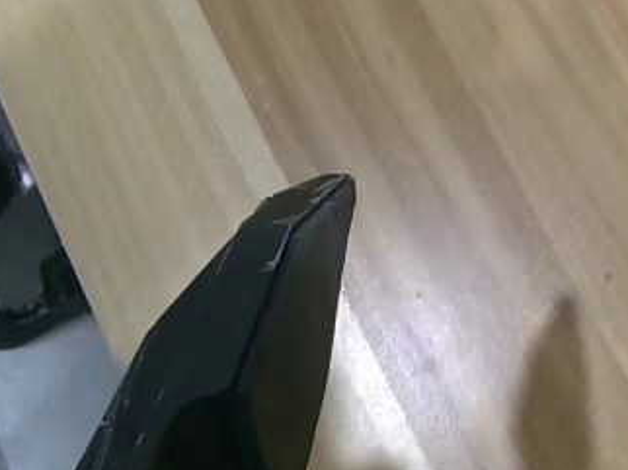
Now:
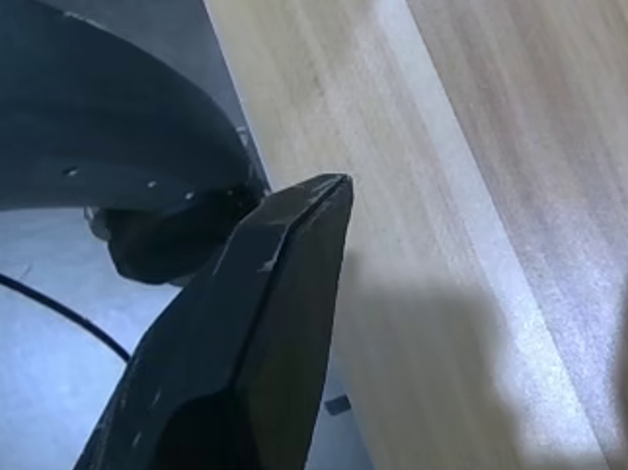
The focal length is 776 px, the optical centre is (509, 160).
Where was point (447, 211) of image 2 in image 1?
[183, 71]
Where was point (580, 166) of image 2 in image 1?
[319, 29]
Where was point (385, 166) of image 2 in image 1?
[114, 29]
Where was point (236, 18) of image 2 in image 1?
out of view
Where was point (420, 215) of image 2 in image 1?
[153, 75]
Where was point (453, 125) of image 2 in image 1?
out of view
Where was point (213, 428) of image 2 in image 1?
on the gripper
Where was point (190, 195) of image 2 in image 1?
out of view
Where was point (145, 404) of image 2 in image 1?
on the gripper
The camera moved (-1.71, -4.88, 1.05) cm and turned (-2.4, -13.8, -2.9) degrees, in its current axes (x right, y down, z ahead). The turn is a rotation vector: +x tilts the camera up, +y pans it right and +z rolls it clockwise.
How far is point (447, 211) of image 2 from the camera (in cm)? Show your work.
In image 1: (183, 71)
Lens distortion: small
With the camera's turn undone = (183, 71) rotated by (2.4, 13.8, 2.9) degrees = (390, 34)
Disparity in y = 34 - 211 = -177 px
Pixels from centre = 34 - 160 = -126 px
Depth = (focal length * move down - pixels from centre * move ahead) / disparity = (776 * (-4.88) - (-126) * 1.05) / (-177) = (-3786.88 - (-132.3)) / (-177) = -3654.58 / (-177) = 20.6 cm
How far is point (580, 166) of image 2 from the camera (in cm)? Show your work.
In image 1: (319, 29)
Lens distortion: small
With the camera's turn undone = (319, 29) rotated by (2.4, 13.8, 2.9) degrees = (516, -5)
Disparity in y = -5 - 166 = -171 px
Pixels from centre = -5 - 160 = -165 px
Depth = (focal length * move down - pixels from centre * move ahead) / disparity = (776 * (-4.88) - (-165) * 1.05) / (-171) = (-3786.88 - (-173.25)) / (-171) = -3613.63 / (-171) = 21.1 cm
